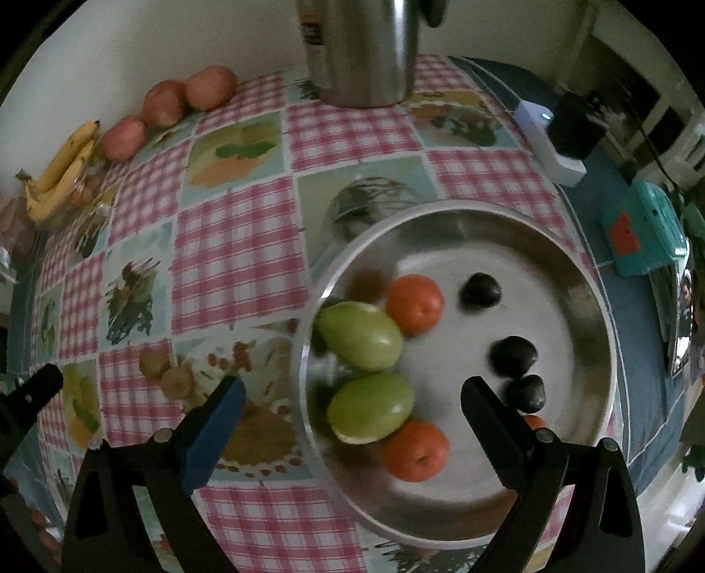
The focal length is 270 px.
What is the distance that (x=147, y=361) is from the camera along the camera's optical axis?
0.524ft

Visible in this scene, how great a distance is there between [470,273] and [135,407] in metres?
0.303

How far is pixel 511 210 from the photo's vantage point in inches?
6.30

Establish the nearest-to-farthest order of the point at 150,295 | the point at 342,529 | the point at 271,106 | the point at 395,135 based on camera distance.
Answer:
the point at 342,529 → the point at 150,295 → the point at 395,135 → the point at 271,106

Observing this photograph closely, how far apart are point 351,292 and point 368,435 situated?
8.5cm

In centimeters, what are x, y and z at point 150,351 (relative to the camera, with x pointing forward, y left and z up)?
(16.6, 15.6, -3.8)

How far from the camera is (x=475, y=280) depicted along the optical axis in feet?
0.535

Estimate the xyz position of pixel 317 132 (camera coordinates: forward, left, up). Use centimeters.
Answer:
(22.7, 3.4, 16.7)

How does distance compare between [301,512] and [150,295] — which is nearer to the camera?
[301,512]

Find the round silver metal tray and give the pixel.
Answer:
(586, 309)

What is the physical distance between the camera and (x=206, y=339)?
18.3 cm

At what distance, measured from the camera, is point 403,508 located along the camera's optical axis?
132 millimetres

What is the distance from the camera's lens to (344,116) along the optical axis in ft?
0.769

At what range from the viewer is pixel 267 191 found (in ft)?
0.698

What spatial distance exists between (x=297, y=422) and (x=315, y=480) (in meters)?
0.058

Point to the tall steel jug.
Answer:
(366, 49)

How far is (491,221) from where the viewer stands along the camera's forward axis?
0.165 meters

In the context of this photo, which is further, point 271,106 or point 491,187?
point 271,106

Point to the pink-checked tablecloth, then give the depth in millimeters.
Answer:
[238, 247], 200 millimeters

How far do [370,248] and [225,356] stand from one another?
0.416 ft
